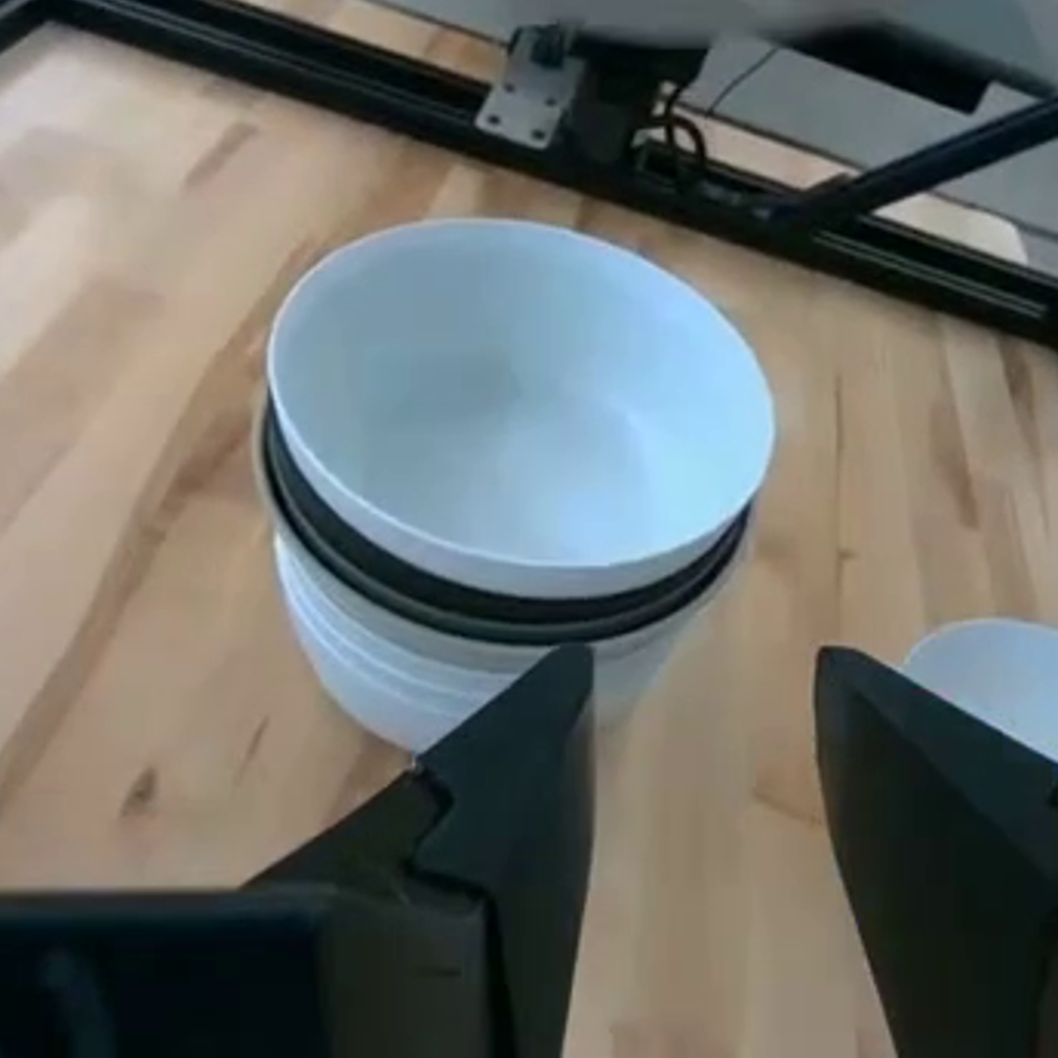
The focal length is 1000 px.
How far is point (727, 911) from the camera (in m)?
0.36
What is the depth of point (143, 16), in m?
0.64
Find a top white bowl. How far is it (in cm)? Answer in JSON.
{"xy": [524, 401], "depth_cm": 37.5}
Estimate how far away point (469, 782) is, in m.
0.07
